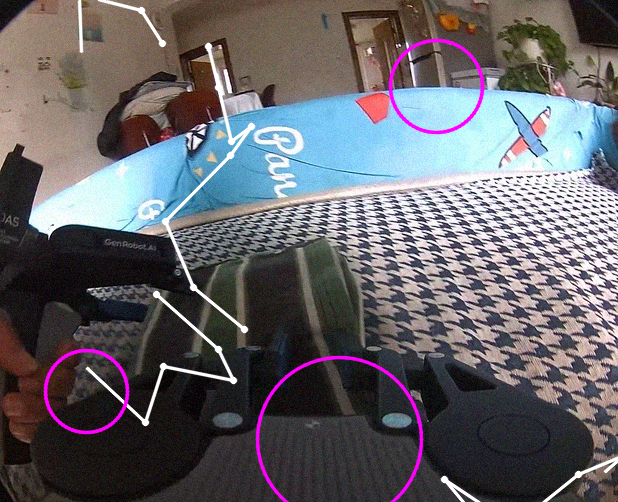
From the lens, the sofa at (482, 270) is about 23.1 centimetres away.
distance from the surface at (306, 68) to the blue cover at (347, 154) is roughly 379.3 centimetres
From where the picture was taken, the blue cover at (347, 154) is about 44.3 centimetres away.
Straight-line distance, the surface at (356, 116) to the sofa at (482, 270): 33.0 centimetres.
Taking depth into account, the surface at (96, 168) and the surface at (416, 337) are 196.2 centimetres apart.
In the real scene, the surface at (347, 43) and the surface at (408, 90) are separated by 387.2 centimetres, point to point.
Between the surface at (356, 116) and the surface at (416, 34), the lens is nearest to the surface at (356, 116).
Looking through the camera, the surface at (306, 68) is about 325.5 centimetres away.
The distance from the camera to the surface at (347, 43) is 306.8 centimetres.
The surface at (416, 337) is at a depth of 19.0 centimetres.
